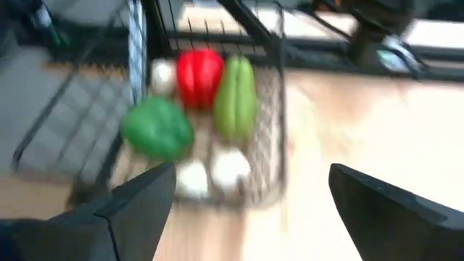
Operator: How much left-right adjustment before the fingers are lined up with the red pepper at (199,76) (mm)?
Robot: left by 56
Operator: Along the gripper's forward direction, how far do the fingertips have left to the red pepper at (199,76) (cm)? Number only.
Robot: 22.2
